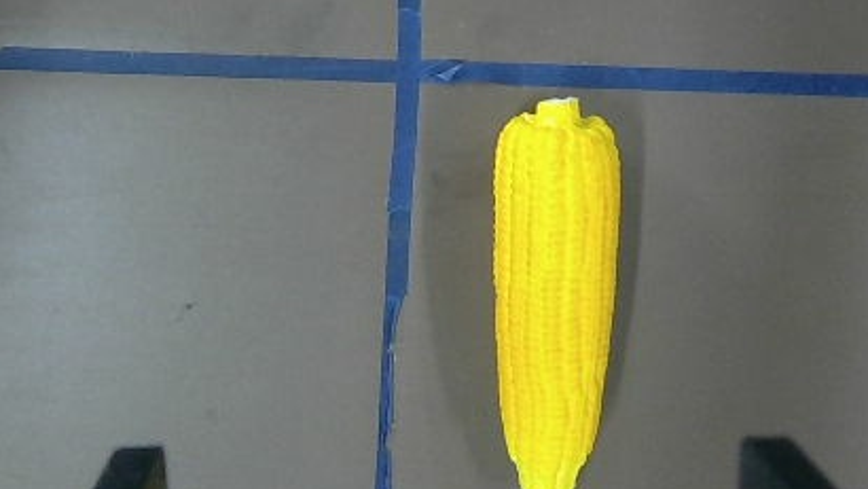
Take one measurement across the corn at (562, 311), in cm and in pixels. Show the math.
Actual size ~ 4.7 cm
Edges: (496, 311), (612, 311)
Apparent size = 612 - 496 = 116 px
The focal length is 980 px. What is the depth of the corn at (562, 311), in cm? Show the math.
Depth = focal length * actual size / apparent size = 980 * 4.7 / 116 = 39.7 cm
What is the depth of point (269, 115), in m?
0.42
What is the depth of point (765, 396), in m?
0.45
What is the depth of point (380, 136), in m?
0.42
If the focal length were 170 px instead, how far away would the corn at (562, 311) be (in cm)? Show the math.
Depth = focal length * actual size / apparent size = 170 * 4.7 / 116 = 6.9 cm
